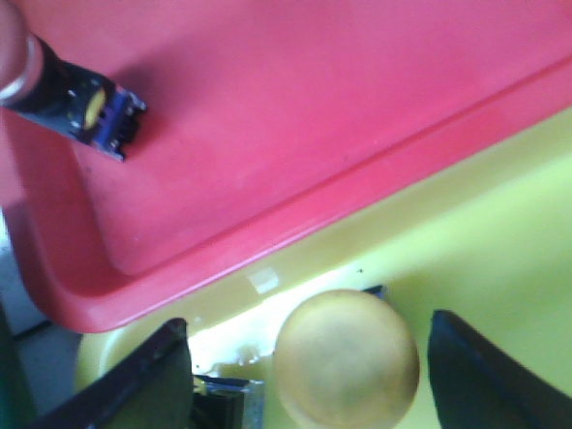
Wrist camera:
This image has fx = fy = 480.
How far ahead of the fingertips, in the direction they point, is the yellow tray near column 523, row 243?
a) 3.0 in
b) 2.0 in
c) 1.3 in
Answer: a) 3.0 in
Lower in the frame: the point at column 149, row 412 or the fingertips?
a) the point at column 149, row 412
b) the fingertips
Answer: a) the point at column 149, row 412
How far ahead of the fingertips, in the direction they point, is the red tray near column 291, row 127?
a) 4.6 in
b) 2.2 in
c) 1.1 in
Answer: a) 4.6 in
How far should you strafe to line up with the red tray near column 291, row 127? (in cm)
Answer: left by 1.1 cm
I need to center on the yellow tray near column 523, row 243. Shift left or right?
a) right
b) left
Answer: a) right
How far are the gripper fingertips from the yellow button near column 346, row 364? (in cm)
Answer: 0.9 cm
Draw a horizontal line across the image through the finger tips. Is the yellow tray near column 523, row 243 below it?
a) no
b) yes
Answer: a) no
